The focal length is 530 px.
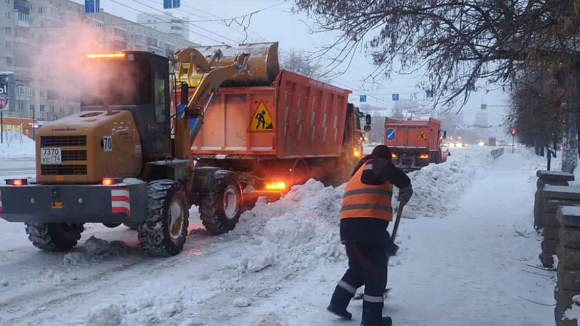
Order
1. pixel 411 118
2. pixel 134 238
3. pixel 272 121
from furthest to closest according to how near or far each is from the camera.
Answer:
pixel 411 118 > pixel 272 121 > pixel 134 238

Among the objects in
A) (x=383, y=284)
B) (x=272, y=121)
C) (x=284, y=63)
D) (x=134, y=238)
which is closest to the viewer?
(x=383, y=284)

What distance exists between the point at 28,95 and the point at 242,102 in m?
31.9

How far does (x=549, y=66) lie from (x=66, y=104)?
762cm

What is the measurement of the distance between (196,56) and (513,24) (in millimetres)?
6513

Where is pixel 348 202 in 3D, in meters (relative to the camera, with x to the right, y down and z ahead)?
(0.57, 0.39, 5.17)

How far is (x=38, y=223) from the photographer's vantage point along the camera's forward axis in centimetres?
784

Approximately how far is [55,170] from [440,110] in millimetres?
6405

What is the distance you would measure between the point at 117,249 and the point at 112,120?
2.01 meters

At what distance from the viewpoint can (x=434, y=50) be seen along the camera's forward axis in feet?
24.6

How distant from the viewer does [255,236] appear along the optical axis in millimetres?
9406

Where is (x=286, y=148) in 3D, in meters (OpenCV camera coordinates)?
(-0.07, -0.34, 12.05)

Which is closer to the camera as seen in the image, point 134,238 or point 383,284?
point 383,284

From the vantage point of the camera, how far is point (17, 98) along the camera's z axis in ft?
150

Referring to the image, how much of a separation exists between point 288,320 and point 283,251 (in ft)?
9.51

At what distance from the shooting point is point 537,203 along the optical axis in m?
9.62

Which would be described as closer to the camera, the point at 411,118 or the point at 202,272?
the point at 202,272

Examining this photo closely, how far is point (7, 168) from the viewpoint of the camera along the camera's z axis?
2516 cm

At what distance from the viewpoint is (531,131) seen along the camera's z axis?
1184 inches

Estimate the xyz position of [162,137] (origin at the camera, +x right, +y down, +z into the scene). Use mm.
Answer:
(-2107, -416, 8719)

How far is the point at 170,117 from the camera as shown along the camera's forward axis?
9023mm

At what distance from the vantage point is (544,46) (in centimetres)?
606

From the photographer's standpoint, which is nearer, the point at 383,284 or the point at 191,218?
the point at 383,284
